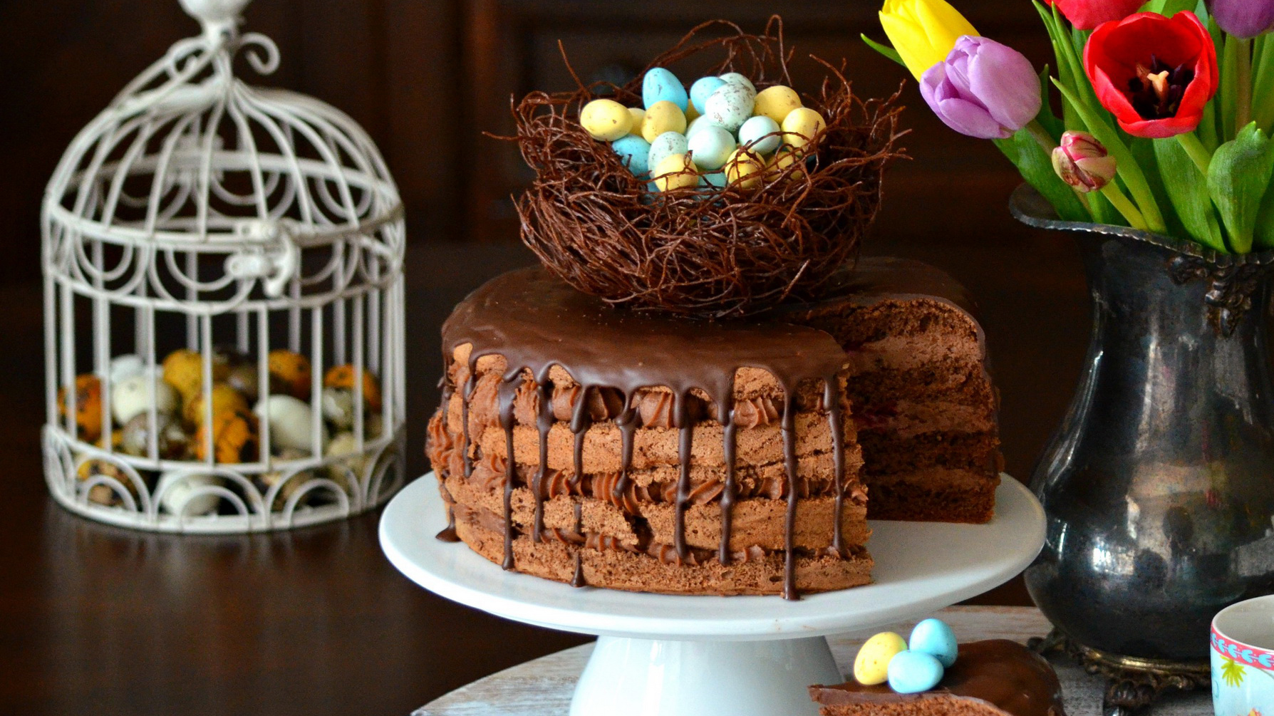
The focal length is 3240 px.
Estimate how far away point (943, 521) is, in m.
1.257
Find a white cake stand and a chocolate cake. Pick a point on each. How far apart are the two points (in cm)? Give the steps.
White cake stand: pixel (715, 648), depth ~ 120.3 cm
Chocolate cake: pixel (711, 433), depth ~ 115.6 cm
Difference in the image plane ~ 8.0 cm
Depth difference = 120.3 - 115.6 = 4.7 cm
Total distance = sqrt(difference in the image plane**2 + depth difference**2) = sqrt(8.0**2 + 4.7**2) = 9.3 cm
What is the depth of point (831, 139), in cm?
120.1
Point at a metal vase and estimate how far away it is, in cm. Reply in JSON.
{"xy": [1176, 456], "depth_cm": 123.3}
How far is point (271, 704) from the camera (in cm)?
125.6
